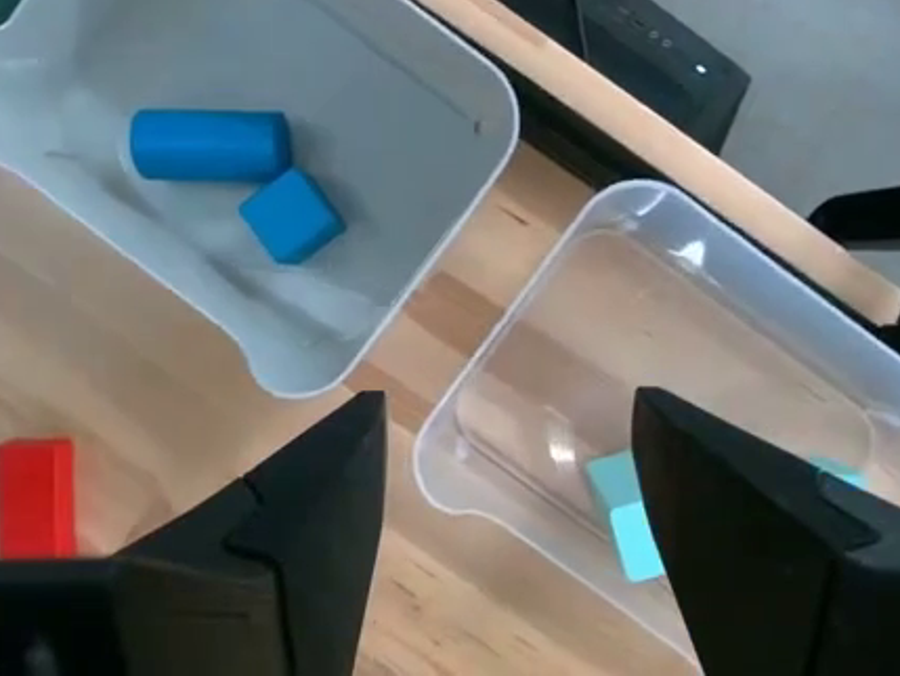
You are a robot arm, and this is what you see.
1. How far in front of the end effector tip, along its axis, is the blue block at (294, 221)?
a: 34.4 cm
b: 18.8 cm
b
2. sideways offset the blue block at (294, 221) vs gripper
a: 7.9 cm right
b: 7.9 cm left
b
